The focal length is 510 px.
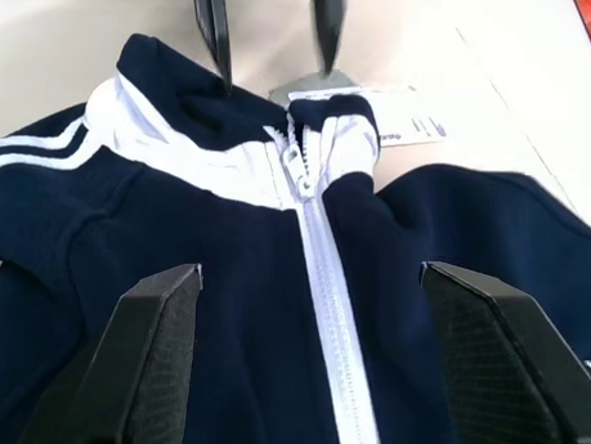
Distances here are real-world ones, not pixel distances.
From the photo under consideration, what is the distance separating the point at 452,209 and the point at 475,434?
158mm

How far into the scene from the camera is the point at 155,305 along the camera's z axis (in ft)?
0.249

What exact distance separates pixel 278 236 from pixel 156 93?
10.1 cm

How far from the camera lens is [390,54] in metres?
0.412

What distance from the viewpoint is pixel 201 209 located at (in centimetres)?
22.1

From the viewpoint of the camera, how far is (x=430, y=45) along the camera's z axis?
0.439 metres

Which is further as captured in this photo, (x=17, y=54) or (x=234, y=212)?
(x=17, y=54)

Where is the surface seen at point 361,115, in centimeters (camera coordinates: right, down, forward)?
(3.4, -5.5, 26.3)

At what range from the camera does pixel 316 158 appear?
249 mm

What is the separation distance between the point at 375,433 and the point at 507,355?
121mm

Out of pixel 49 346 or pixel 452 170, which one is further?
pixel 452 170

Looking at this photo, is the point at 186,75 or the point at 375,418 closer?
the point at 375,418

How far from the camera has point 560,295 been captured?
212 mm

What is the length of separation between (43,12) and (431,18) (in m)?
0.326

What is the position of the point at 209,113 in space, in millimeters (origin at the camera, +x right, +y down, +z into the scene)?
(-45, -56, 265)

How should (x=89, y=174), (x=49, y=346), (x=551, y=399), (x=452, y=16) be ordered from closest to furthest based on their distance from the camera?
(x=551, y=399)
(x=49, y=346)
(x=89, y=174)
(x=452, y=16)

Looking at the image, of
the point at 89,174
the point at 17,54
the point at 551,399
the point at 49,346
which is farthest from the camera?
the point at 17,54

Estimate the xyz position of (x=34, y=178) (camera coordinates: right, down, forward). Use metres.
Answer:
(-0.109, -0.018, 0.206)

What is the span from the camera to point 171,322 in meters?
0.079

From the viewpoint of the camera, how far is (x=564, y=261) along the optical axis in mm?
219

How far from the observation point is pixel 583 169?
380mm

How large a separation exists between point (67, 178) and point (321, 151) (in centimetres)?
11.8

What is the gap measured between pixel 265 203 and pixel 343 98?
0.078m
